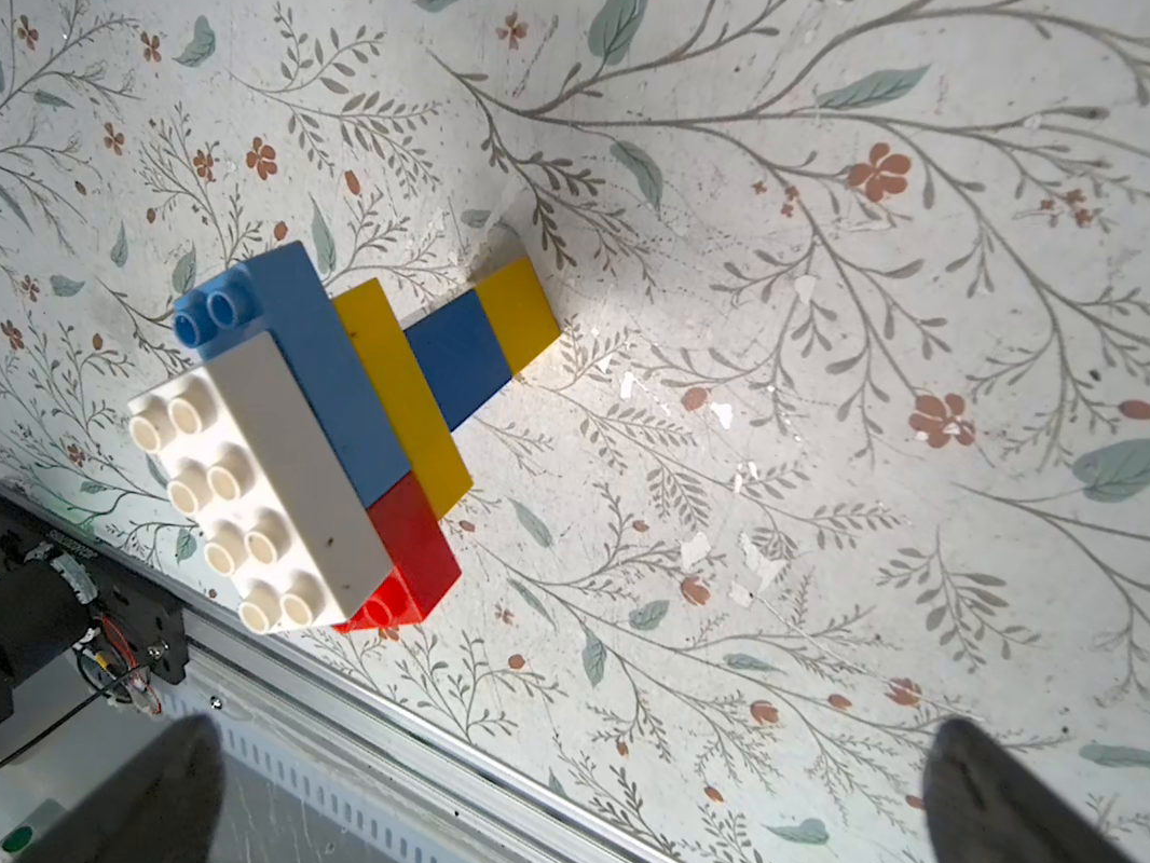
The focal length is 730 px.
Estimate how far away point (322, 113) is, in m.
0.29
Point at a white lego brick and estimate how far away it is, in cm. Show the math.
Position in the image: (233, 435)
Endpoints: (193, 370), (330, 624)
Span in the image = sqrt((330 - 193)^2 + (624 - 370)^2) = 289 px
True span: about 6.2 cm
Distance from the camera = focal length * true span / span in the image = 730 * 6.2 / 289 = 15.7 cm
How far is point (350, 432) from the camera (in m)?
0.18
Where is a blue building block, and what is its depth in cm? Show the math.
Position in the image: (455, 345)
Endpoints: (439, 309), (483, 404)
Span in the image = sqrt((483 - 439)^2 + (404 - 309)^2) = 105 px
True span: about 3.1 cm
Distance from the camera = focal length * true span / span in the image = 730 * 3.1 / 105 = 21.6 cm
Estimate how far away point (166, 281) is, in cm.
36.4
